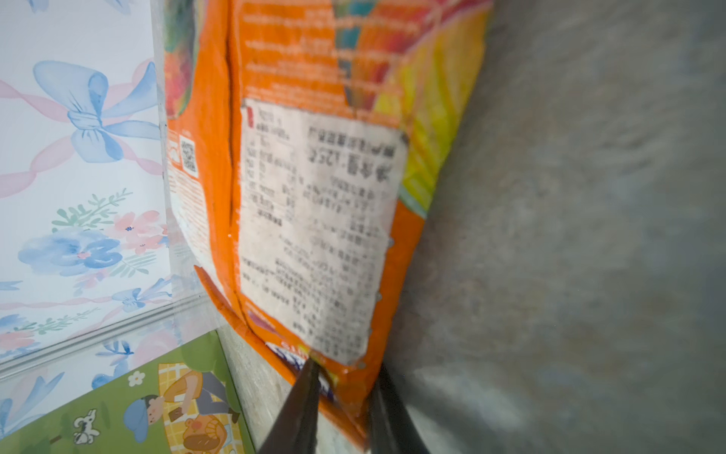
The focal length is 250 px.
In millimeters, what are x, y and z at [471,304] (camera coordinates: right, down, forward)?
(31, 18, 61)

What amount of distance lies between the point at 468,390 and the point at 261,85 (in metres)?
0.090

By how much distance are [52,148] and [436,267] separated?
1.696 ft

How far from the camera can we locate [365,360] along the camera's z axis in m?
0.069

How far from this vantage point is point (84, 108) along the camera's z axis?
32.9 centimetres

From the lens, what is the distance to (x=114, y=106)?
343 mm

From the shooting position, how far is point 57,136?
1.107ft

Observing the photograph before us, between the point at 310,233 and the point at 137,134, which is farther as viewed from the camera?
the point at 137,134

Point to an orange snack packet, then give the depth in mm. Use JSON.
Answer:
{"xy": [314, 197], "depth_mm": 59}

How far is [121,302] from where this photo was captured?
0.709 metres

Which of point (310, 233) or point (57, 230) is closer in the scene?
point (310, 233)

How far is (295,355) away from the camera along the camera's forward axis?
90 millimetres

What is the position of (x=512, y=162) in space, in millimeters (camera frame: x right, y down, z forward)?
(33, -12, 49)

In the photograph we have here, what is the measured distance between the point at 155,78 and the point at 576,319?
17.14 inches

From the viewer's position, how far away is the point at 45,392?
66.0 centimetres

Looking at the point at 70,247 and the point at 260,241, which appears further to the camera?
the point at 70,247

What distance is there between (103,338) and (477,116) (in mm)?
1077

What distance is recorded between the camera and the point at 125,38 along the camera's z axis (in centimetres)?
29.7
